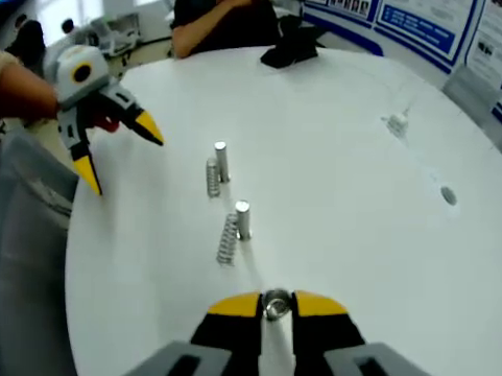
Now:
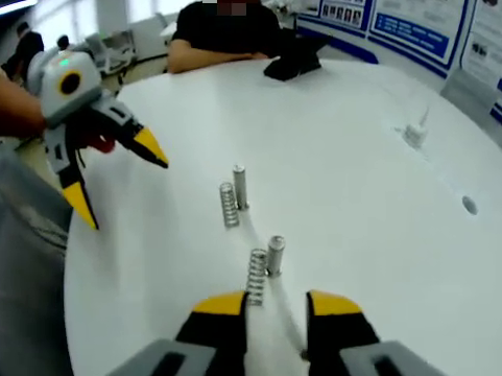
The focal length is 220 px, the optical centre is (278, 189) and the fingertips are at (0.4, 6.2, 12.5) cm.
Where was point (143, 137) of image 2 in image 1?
[143, 119]
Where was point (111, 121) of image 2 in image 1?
[116, 105]
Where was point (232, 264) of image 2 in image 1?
[214, 233]
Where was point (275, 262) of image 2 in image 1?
[243, 225]
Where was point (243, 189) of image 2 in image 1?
[225, 164]
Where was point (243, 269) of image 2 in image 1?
[220, 234]
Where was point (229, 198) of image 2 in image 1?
[213, 173]
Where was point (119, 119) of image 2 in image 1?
[123, 103]
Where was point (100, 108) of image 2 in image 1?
[107, 93]
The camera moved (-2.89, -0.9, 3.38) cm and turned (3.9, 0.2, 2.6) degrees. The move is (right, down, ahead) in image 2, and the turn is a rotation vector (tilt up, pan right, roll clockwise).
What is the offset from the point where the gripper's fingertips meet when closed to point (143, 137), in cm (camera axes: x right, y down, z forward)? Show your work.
Same point in image 1: (143, 119)
Lens distortion: too large to triangulate
Depth ≈ 18.6 cm
Right of the camera ≈ -13.5 cm
Down from the camera ≈ -5.2 cm
Offset = (right, down, depth) − fingertips = (-13.5, -5.2, 18.6) − (0.4, 6.2, 12.5) = (-13.9, -11.4, 6.1) cm
If I closed now, would that point be between the fingertips? no
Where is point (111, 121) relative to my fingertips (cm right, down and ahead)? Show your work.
Same point in image 1: (116, 105)
Lens distortion: too large to triangulate
Depth ≈ 17.4 cm
Right of the camera ≈ -17.6 cm
Down from the camera ≈ -7.1 cm
Offset = (right, down, depth) − fingertips = (-17.6, -7.1, 17.4) − (0.4, 6.2, 12.5) = (-18.0, -13.3, 4.9) cm
If I closed now, would that point be between the fingertips? no
